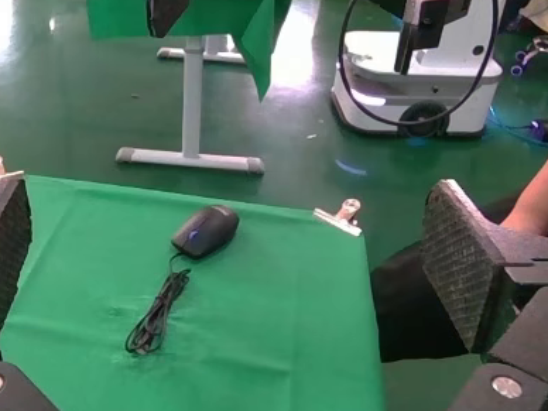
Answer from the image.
The spot at [112, 350] — depth? Use feet. Round it.
approx. 2 ft
From where the camera is, is the mouse at [205, 230] the more distant one compared to the spot at [503, 76]? (Y/N)
N
How much is the distance from the spot at [475, 170] to the spot at [112, 350]? Use feet. Round it.
approx. 6 ft
